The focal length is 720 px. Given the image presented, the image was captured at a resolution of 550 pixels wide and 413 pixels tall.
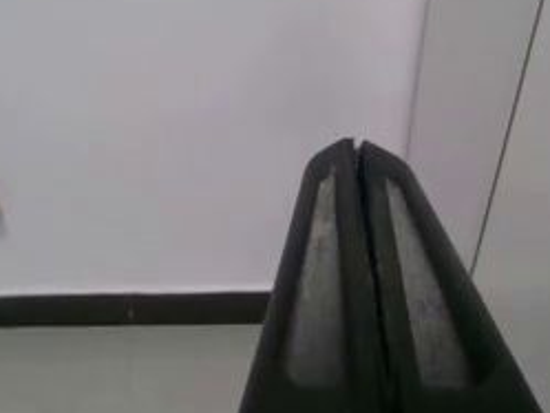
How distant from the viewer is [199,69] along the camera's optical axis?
854mm

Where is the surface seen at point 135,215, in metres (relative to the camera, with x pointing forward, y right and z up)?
(1.002, -0.193, -0.012)

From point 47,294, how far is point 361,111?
554mm

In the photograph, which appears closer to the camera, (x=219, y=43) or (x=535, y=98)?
(x=535, y=98)

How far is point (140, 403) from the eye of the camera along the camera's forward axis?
1057 millimetres

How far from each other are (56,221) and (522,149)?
67.1cm

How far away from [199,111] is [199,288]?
321 mm

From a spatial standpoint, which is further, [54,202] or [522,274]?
[54,202]

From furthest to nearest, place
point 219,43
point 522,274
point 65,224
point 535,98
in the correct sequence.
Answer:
point 65,224, point 219,43, point 522,274, point 535,98

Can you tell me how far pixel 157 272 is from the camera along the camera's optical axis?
107.9 cm

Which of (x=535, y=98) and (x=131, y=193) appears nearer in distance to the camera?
(x=535, y=98)

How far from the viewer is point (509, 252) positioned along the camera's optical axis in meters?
0.65

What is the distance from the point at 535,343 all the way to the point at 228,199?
17.31 inches

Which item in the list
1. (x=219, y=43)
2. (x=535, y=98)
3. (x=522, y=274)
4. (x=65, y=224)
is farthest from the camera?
(x=65, y=224)

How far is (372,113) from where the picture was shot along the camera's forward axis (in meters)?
0.90

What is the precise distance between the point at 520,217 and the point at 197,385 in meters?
0.62

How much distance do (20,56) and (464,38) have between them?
0.51 m

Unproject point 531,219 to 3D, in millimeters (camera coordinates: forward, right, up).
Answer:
(625, 225, -12)

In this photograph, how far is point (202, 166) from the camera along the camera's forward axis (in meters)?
0.95

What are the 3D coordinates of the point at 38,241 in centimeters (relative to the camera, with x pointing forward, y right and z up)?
(103.3, -33.7, -5.0)

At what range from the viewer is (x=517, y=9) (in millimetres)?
509

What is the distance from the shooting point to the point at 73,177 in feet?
3.14

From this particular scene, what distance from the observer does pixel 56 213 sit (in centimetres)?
99.8
